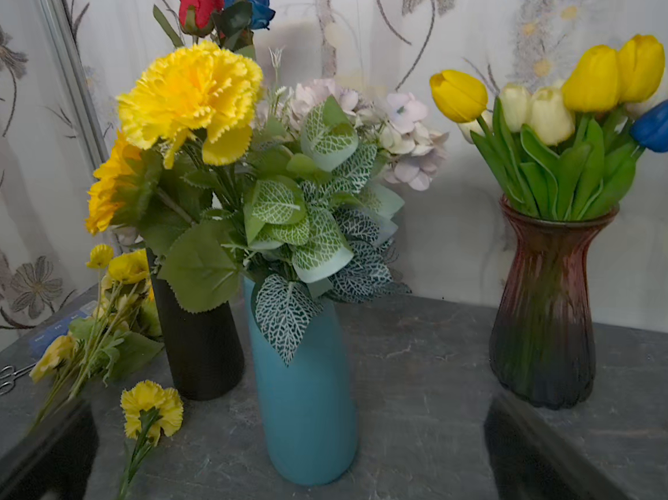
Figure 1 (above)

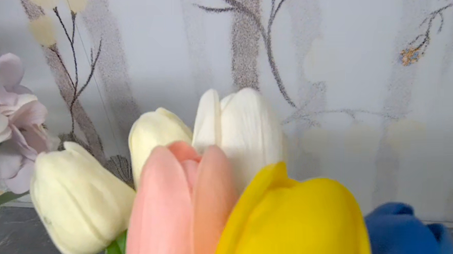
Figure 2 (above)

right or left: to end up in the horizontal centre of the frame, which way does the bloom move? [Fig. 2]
right
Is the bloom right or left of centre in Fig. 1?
right
